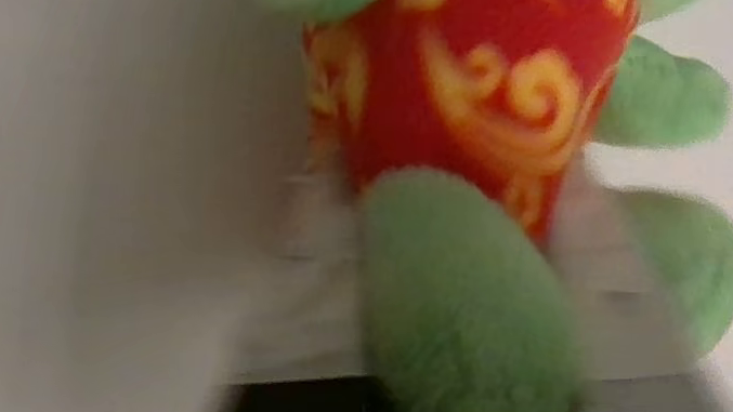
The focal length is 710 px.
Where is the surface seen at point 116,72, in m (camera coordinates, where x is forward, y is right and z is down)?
(0.154, -0.055, -0.030)

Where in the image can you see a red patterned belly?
(486, 61)

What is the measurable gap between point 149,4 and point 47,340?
0.077 m

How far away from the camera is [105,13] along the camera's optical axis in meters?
0.156

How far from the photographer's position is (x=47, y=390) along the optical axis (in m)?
0.138

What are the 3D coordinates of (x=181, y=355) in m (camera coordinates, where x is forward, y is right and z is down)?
(0.147, -0.038, 0.031)

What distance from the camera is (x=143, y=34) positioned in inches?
6.22

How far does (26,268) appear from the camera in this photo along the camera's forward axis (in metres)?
0.141

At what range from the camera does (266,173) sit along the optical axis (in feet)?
0.527

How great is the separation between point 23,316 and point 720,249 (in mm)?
131

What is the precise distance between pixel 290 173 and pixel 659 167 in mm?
106

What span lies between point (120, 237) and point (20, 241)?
0.063 feet

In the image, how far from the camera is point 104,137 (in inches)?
5.94

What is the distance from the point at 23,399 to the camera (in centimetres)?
13.7

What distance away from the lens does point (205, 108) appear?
0.159 metres
